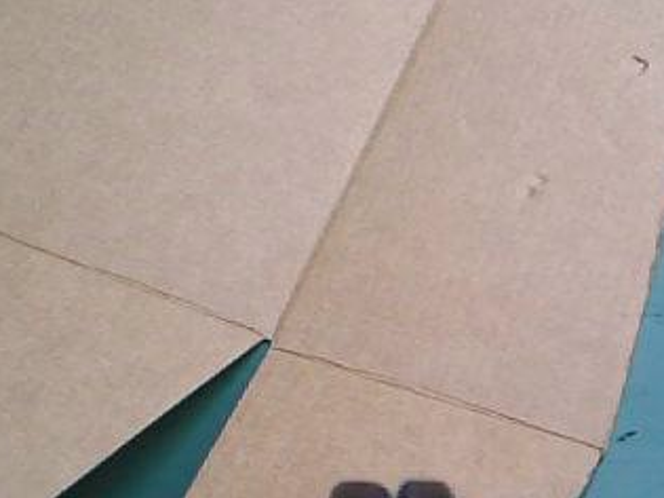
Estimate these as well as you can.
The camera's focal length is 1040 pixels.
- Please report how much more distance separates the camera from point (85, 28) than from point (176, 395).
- Approx. 3.6 inches
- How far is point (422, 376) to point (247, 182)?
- Approx. 3.5 inches
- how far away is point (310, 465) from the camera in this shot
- Approx. 10.9 inches
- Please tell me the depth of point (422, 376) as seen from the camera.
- Approx. 11.4 inches
